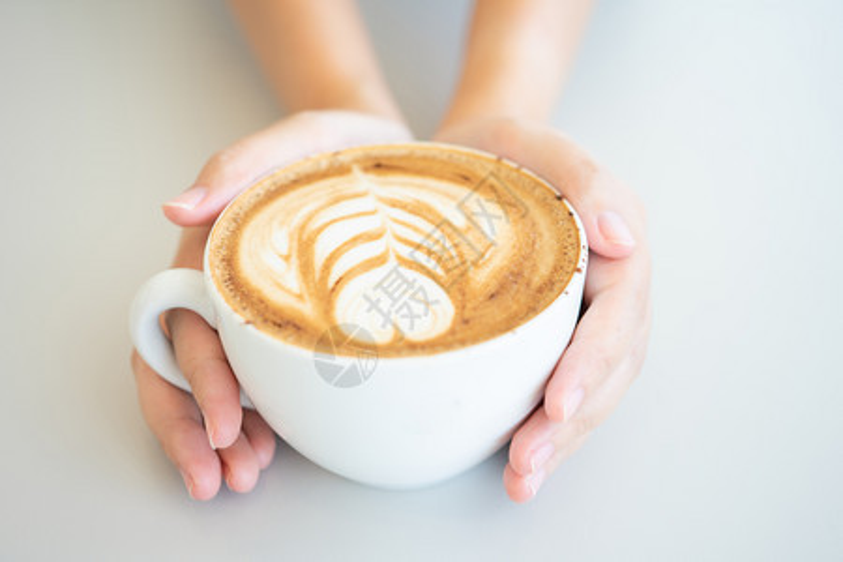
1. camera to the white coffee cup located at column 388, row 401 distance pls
36.6cm
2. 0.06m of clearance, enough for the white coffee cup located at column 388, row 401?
No
